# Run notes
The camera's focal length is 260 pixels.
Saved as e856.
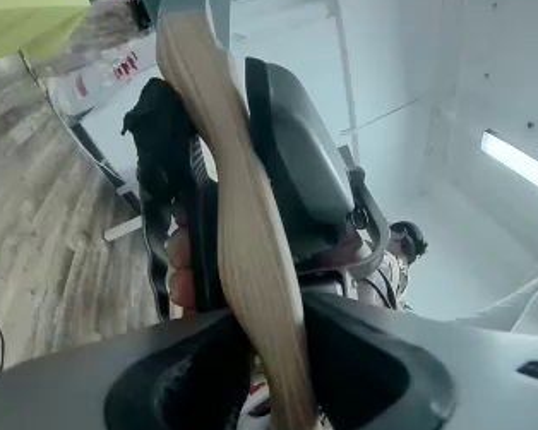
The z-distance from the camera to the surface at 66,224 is 137 cm.
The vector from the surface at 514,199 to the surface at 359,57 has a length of 226 cm.
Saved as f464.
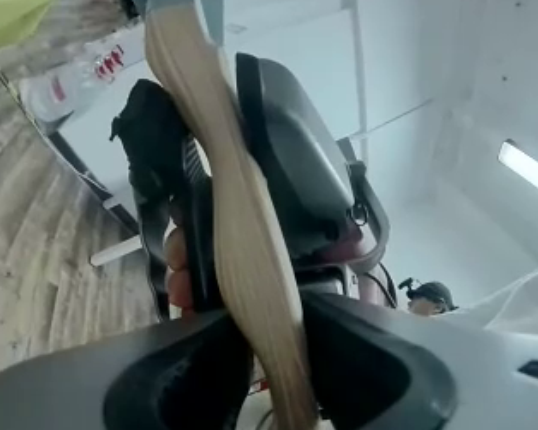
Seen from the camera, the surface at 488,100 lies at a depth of 186 cm.
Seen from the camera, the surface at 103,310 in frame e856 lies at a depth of 144 cm.
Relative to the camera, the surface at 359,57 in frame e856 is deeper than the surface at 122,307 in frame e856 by 28 cm.
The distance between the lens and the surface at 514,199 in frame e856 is 213 cm.
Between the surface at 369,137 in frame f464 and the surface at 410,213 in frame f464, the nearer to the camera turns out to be the surface at 369,137 in frame f464.
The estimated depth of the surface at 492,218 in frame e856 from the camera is 252 cm.
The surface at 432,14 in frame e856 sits 174 cm from the camera.
